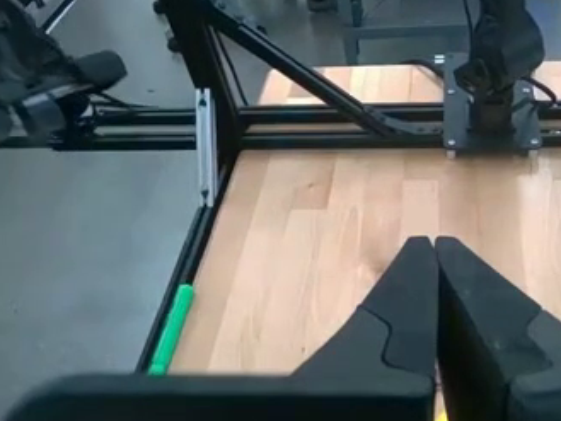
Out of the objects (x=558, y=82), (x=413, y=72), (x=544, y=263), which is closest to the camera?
(x=544, y=263)

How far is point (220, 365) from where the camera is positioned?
22.93 inches

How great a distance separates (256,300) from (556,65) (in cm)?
56.8

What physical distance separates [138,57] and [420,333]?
2610mm

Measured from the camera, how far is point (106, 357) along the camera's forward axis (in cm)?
159.2

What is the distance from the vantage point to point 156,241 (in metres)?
1.836

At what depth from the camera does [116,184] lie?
206.1 centimetres

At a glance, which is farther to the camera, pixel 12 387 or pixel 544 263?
pixel 12 387

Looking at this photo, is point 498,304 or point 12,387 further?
point 12,387

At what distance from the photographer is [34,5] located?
2.908 metres

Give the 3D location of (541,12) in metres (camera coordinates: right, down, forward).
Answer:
(1.137, -0.866, 2.210)

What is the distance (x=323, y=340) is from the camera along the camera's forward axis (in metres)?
0.574

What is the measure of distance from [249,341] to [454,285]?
531 millimetres

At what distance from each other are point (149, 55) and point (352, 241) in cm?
208.1

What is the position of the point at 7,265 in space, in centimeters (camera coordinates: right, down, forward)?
(-84.9, 16.8, 190.3)

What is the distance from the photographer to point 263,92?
87.0 centimetres

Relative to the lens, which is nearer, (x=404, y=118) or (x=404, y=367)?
(x=404, y=367)

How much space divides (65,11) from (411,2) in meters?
1.785

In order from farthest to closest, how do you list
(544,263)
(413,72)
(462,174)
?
1. (413,72)
2. (462,174)
3. (544,263)

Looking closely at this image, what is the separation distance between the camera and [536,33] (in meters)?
0.584

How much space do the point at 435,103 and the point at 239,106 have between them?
27.7 centimetres

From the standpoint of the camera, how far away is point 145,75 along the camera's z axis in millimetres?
2387

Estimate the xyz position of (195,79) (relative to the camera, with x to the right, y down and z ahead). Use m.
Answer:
(-0.105, -0.166, 0.710)
